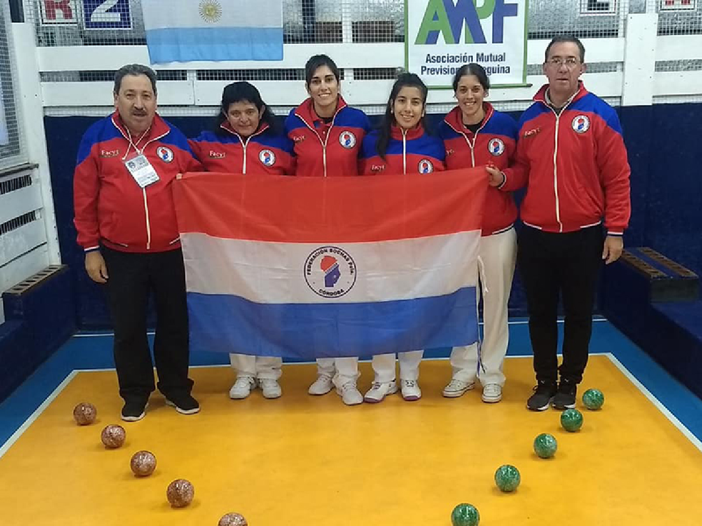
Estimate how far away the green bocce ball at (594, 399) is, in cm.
366.8
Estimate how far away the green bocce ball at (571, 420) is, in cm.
343.2
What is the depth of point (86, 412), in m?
3.682
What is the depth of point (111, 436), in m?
3.396
